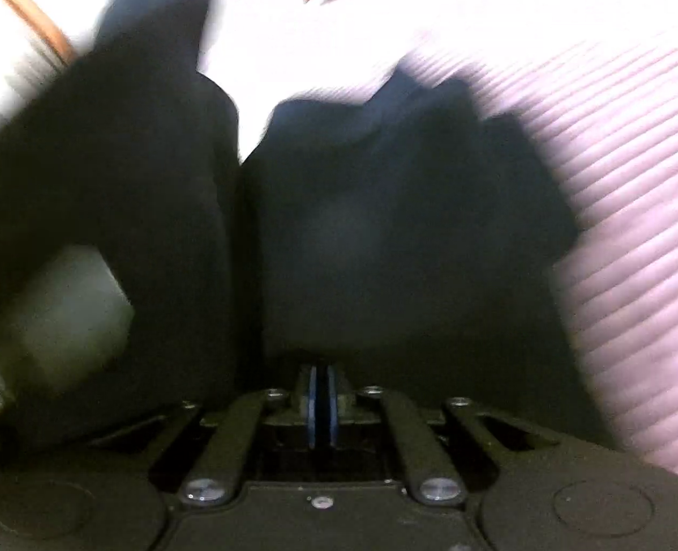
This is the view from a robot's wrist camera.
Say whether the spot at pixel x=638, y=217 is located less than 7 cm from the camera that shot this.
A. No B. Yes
A
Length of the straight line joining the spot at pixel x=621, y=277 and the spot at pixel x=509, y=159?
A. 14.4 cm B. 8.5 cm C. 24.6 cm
B
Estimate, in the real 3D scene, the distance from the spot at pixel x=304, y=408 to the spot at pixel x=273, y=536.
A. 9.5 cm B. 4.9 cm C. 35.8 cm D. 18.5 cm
B
